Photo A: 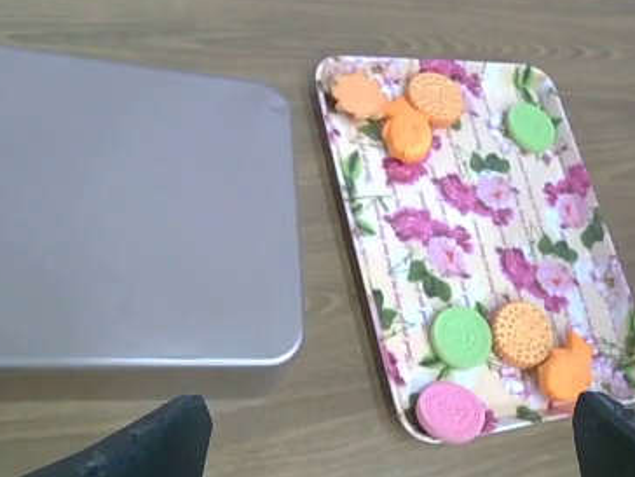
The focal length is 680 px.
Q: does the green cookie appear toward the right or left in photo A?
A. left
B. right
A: B
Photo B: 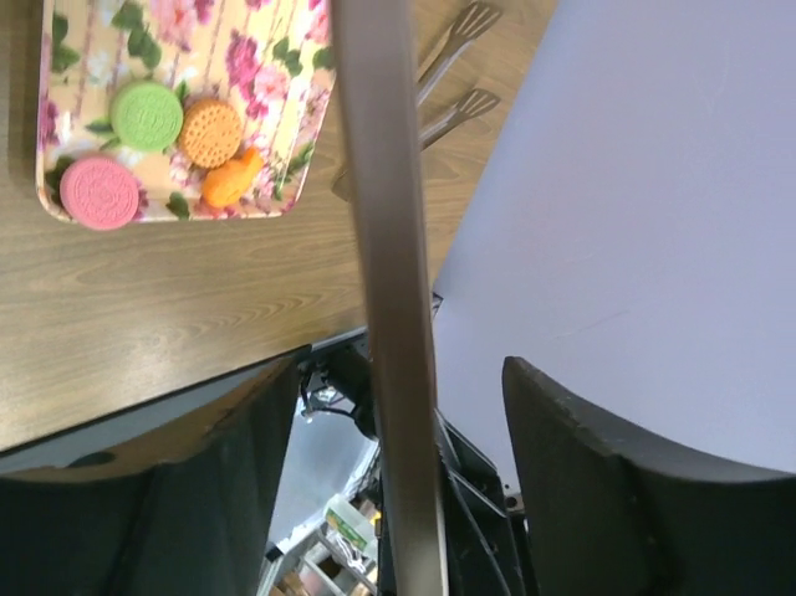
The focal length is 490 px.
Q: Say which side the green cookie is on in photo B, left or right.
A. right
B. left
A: B
